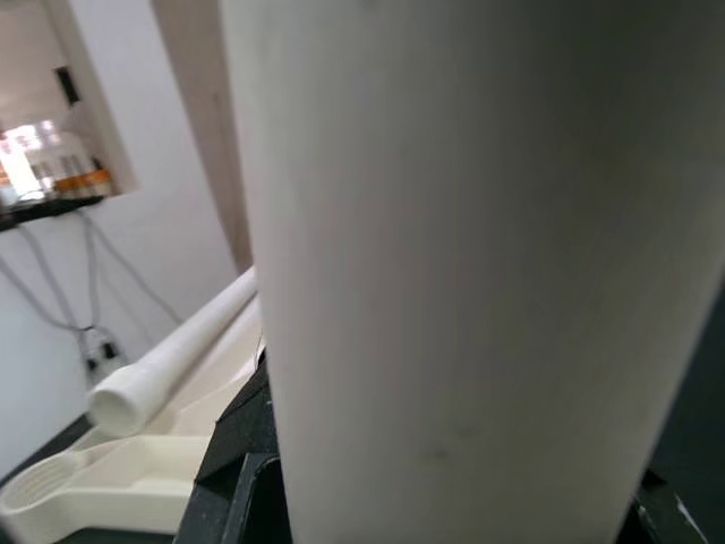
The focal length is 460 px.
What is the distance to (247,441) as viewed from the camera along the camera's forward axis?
6.7 centimetres

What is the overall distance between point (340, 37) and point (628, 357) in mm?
45

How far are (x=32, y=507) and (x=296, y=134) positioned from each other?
1.238 feet

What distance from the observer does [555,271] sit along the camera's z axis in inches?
1.80

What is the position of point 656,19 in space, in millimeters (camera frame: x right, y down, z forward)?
(25, -21, 39)

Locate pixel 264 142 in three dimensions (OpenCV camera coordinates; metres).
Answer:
(-0.010, -0.013, 0.048)

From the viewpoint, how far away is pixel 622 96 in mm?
41

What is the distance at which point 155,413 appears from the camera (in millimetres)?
378

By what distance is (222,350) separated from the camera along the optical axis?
474 millimetres

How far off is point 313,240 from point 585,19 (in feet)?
0.105

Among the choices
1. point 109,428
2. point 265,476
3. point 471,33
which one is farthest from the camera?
point 109,428

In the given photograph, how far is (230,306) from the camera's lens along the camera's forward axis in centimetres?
54.1

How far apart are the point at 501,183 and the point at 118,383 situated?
1.324 ft

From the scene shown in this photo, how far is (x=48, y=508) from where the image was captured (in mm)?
307

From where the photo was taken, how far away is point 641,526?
62mm

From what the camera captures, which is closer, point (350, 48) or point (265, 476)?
point (350, 48)

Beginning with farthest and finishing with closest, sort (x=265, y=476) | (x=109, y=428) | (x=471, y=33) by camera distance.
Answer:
(x=109, y=428) > (x=265, y=476) > (x=471, y=33)

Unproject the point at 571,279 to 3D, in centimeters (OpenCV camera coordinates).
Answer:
(2.1, 0.1, 4.6)

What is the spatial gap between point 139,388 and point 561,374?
1.306 ft

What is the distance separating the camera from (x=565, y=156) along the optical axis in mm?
42

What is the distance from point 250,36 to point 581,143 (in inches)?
1.29

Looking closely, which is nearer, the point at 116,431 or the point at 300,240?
the point at 300,240

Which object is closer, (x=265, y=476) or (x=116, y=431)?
(x=265, y=476)
